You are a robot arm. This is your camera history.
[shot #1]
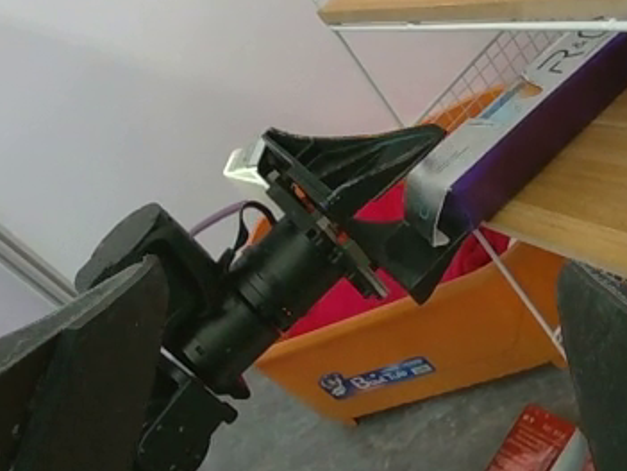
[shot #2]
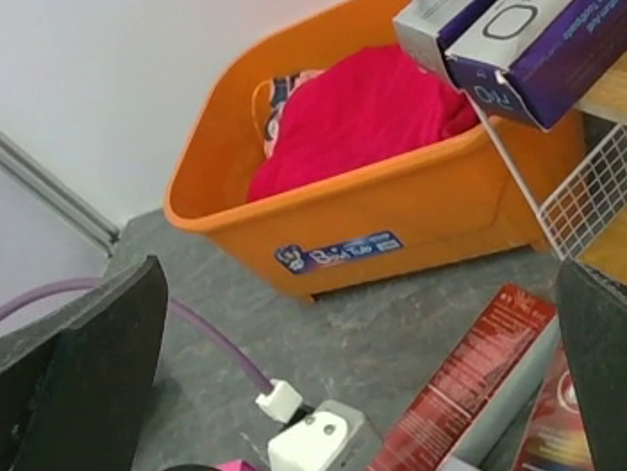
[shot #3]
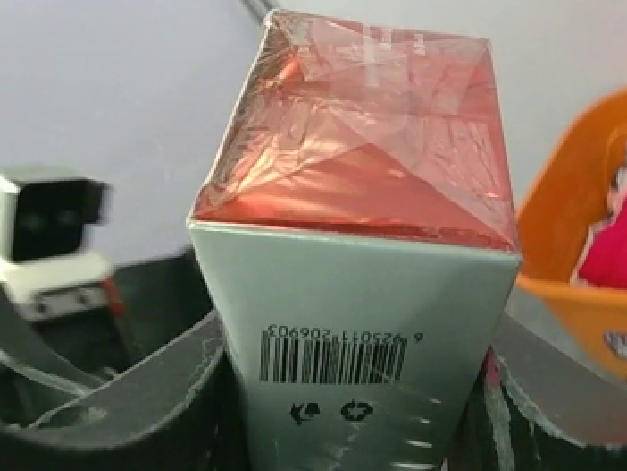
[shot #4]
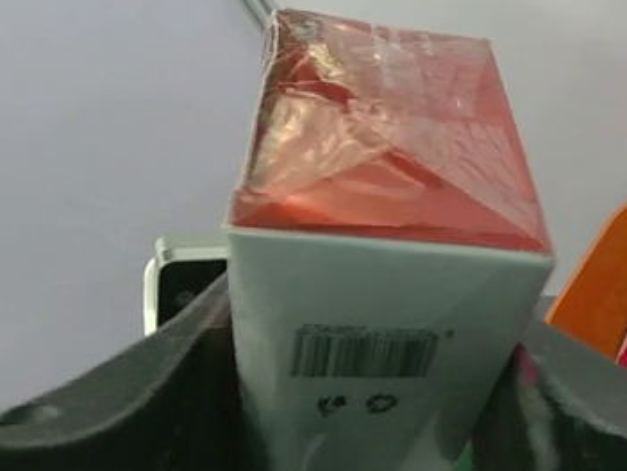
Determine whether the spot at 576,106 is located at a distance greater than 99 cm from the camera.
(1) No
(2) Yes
(1)
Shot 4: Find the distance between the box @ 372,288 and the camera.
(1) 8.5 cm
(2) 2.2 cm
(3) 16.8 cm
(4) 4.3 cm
(1)
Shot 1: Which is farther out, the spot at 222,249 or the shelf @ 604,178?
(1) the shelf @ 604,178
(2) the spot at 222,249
(2)
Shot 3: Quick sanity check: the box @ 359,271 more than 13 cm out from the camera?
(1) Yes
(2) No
(2)
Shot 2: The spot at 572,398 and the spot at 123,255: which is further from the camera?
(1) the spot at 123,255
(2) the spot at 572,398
(1)
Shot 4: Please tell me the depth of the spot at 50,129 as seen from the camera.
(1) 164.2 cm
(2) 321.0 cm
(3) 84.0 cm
(3)
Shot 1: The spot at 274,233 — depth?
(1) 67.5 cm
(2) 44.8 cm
(2)
